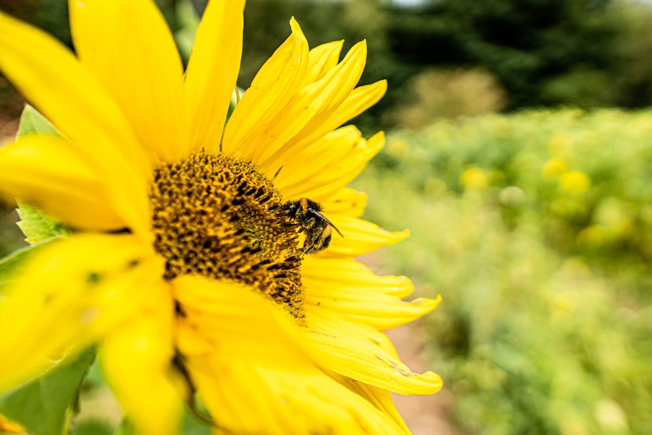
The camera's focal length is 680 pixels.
The real-world distance between the yellow petal at pixel (266, 96) and the bumblebee at pixel (311, 224) is approximately 0.04 metres.
In camera coordinates, the bumblebee has a depth of 0.20 metres.
From where the picture was taken, the yellow petal at pixel (266, 96) is about 0.17 metres away.
